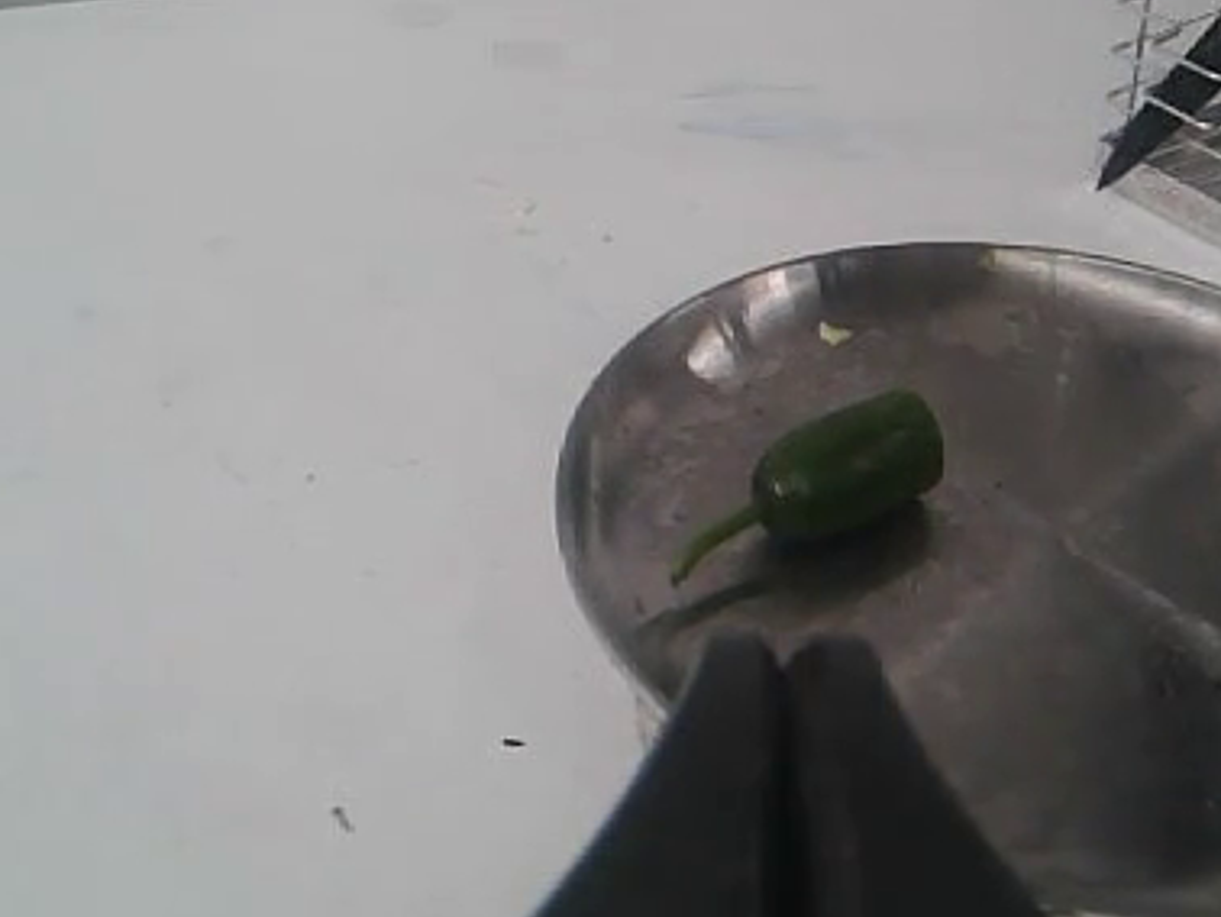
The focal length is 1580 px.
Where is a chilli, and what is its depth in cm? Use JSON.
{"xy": [851, 466], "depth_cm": 39.2}
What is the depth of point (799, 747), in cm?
9.6
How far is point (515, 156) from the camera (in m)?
0.59
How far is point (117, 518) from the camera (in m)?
0.39
